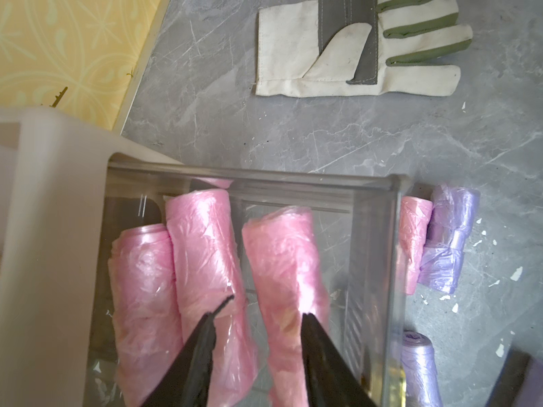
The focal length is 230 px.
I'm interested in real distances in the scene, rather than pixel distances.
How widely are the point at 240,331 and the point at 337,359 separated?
64 millimetres

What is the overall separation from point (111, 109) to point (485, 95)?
1.775 feet

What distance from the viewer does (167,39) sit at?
36.2 cm

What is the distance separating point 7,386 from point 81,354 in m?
0.02

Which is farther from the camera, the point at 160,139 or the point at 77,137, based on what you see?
the point at 160,139

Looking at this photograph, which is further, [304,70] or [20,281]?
[304,70]

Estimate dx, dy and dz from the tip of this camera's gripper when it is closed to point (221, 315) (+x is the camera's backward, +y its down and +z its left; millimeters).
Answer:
(-22, 7, 19)

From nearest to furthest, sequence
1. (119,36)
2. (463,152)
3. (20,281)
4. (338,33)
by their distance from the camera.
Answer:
(20,281), (463,152), (338,33), (119,36)

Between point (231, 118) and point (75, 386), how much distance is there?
307mm

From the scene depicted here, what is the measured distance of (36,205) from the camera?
0.07 meters

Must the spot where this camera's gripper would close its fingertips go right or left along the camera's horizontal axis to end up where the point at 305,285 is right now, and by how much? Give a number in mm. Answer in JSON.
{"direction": "right", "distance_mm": 24}

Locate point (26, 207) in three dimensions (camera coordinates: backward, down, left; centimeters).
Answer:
(-7.2, 0.1, 8.5)

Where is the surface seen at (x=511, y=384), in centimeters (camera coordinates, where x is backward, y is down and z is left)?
(-26.4, 17.9, -25.1)

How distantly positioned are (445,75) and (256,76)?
0.23m

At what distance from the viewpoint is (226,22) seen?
346 mm

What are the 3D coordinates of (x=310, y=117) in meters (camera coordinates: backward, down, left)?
(-0.310, -0.110, -0.051)

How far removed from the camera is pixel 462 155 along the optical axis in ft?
0.94

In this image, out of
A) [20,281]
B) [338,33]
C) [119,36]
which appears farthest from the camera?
[119,36]

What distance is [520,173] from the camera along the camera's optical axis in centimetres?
27.6

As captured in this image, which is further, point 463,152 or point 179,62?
point 179,62

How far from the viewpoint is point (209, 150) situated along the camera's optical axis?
1.098 feet

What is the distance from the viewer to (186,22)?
358mm

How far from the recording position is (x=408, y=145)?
0.967ft

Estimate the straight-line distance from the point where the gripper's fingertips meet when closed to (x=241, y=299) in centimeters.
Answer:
3.1

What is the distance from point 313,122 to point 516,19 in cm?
25.8

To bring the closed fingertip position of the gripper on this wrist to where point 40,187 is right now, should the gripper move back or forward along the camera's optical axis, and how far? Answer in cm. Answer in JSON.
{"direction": "back", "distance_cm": 2.2}

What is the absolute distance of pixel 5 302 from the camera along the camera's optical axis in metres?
0.07
